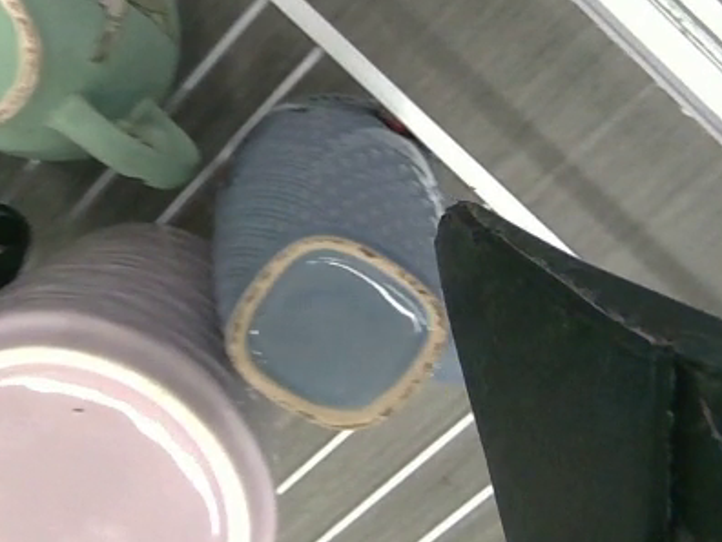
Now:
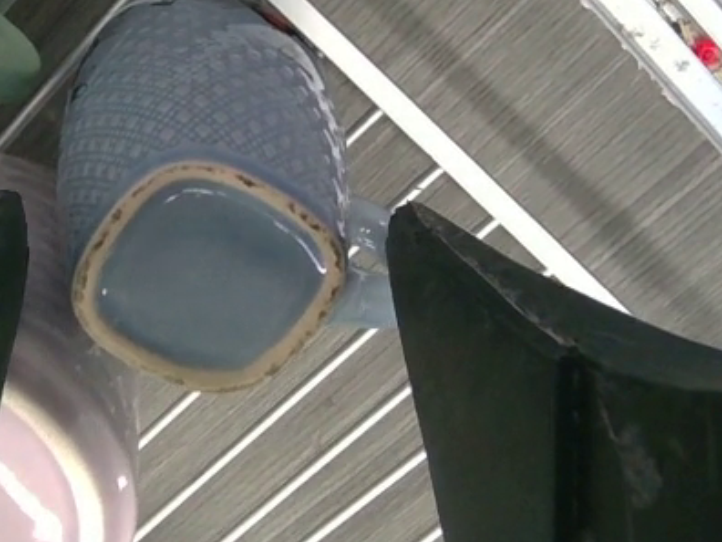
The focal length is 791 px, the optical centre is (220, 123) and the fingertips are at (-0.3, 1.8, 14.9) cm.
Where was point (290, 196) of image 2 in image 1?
[402, 266]
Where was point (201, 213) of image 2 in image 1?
[331, 278]
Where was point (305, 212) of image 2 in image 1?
[413, 279]
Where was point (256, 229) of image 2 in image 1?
[374, 292]
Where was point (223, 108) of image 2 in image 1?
[349, 196]
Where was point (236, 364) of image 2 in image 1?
[356, 404]
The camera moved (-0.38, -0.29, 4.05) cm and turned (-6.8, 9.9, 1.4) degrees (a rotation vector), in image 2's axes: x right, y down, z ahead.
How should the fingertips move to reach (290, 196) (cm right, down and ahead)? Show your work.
Same point in image 1: (402, 266)
Lens distortion: small
Corrected for the turn = (402, 266) rotated by (6.8, -9.9, -1.4) degrees = (263, 166)
Shift in y = 166 - 196 = -30 px
Pixels from centre = 166 - 123 = 43 px
Depth = (focal length · move down - pixels from centre · move ahead) / shift = (791 · (-0.29) - 43 · 4.05) / (-30) = (-229.39 - 174.15) / (-30) = -403.54 / (-30) = 13.5 cm
Right of the camera = (x - centre x) · depth / focal length = (290 - 220) · 13.5 / 791 = 1.2 cm
Down from the camera = (y - centre y) · depth / focal length = (196 - 123) · 13.5 / 791 = 1.2 cm
Offset = (right, down, depth) - fingertips = (1.2, 1.2, 13.5) - (-0.3, 1.8, 14.9) = (1.5, -0.6, -1.4) cm
Is that point where the fingertips would close? maybe
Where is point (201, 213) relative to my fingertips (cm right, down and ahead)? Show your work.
Same point in image 1: (331, 278)
Lens distortion: small
Corrected for the turn = (331, 278) rotated by (6.8, -9.9, -1.4) degrees = (195, 180)
Shift in y = 180 - 213 = -33 px
Pixels from centre = 180 - 123 = 57 px
Depth = (focal length · move down - pixels from centre · move ahead) / shift = (791 · (-0.29) - 57 · 4.05) / (-33) = (-229.39 - 230.85) / (-33) = -460.24 / (-33) = 13.9 cm
Right of the camera = (x - centre x) · depth / focal length = (201 - 220) · 13.9 / 791 = -0.3 cm
Down from the camera = (y - centre y) · depth / focal length = (213 - 123) · 13.9 / 791 = 1.6 cm
Offset = (right, down, depth) - fingertips = (-0.3, 1.6, 13.9) - (-0.3, 1.8, 14.9) = (0.0, -0.2, -1.0) cm
Is that point where the fingertips would close? yes
